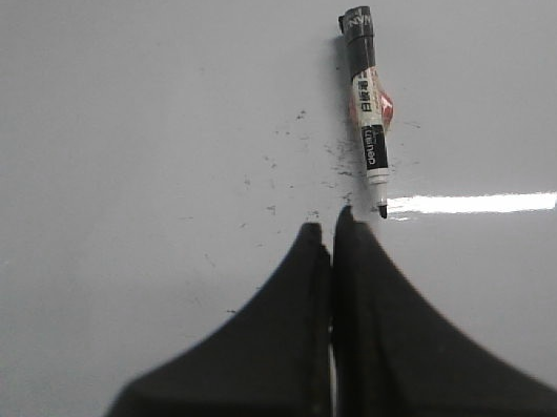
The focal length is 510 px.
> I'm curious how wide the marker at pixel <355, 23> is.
1.6 cm
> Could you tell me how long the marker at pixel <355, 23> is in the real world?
13.1 cm
